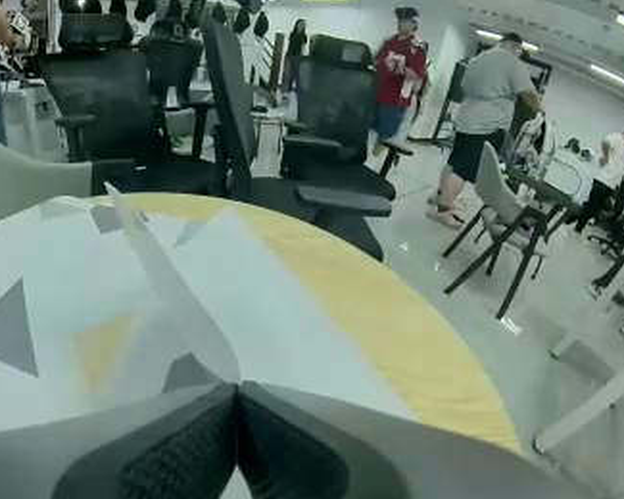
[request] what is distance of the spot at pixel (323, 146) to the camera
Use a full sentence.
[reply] From the viewpoint of this photo, the spot at pixel (323, 146) is 1171 mm away.
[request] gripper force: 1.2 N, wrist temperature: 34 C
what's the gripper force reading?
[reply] 1.2 N
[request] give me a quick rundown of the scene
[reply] The gripper is over a round table with a light wood-look top, partly covered by a thin white sheet that has a fold sticking up near the jaws. Black office chairs stand just behind the table. Further back, several people are standing around a bright room with a shiny floor, more chairs and some equipment.
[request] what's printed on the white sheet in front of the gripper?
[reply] Grey and yellow geometric shapes, including triangles
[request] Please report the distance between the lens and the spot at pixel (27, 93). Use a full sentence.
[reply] Along the camera's viewing axis, the spot at pixel (27, 93) is 756 mm out.
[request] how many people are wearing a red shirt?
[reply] One
